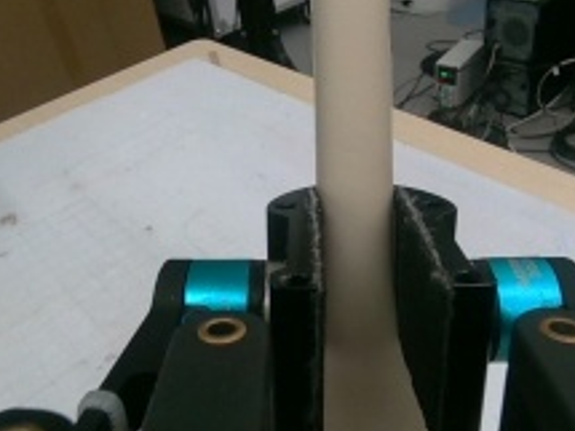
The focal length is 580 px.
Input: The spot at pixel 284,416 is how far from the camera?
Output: Approximately 7.9cm
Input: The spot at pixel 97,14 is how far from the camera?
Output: Approximately 198.1cm
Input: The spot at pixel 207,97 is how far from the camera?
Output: Approximately 72.5cm
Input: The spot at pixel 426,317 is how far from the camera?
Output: Approximately 8.6cm
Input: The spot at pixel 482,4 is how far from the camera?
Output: Approximately 247.7cm
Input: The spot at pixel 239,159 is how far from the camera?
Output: Approximately 59.6cm
